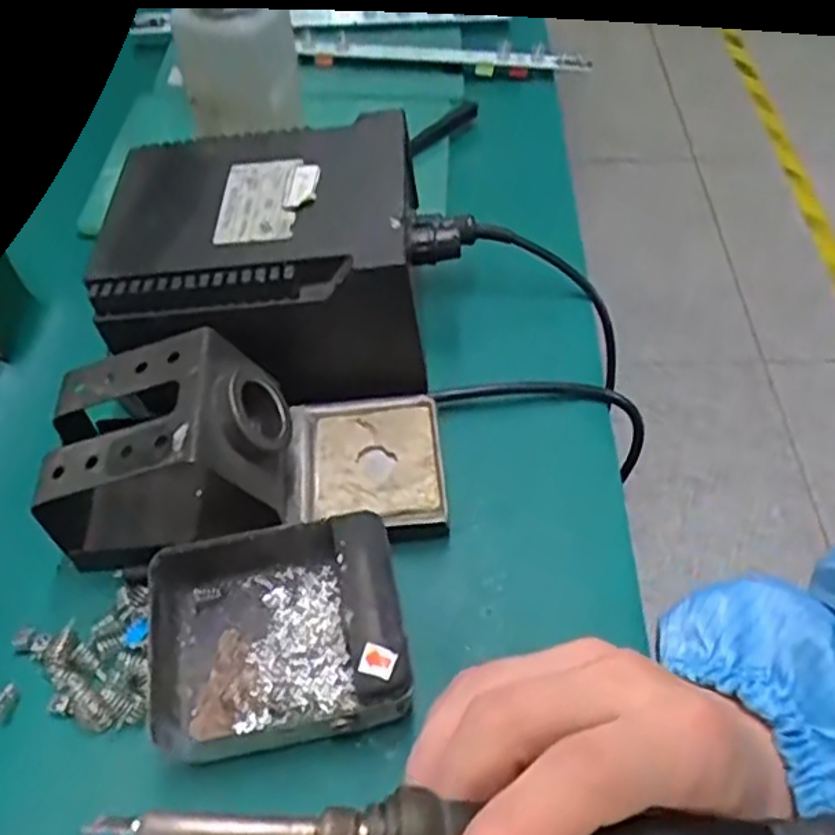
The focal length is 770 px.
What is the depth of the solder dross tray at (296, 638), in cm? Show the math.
Edge pixels: (148, 668), (403, 618)
Physical size ≈ 10.0 cm
Size in pixels = √((403 − 148)² + (668 − 618)²) = 260 px
Distance from the camera = focal length × physical size ÷ size in pixels = 770 × 10.0 ÷ 260 = 29.6 cm
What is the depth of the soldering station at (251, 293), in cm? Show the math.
Edge pixels: (85, 271), (409, 268)
Physical size ≈ 15.7 cm
Size in pixels = √((409 − 85)² + (271 − 268)²) = 324 px
Distance from the camera = focal length × physical size ÷ size in pixels = 770 × 15.7 ÷ 324 = 37.3 cm
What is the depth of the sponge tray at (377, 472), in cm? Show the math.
Edge pixels: (290, 464), (443, 464)
Physical size ≈ 6.9 cm
Size in pixels = 443 − 290 = 153 px
Distance from the camera = focal length × physical size ÷ size in pixels = 770 × 6.9 ÷ 153 = 34.7 cm
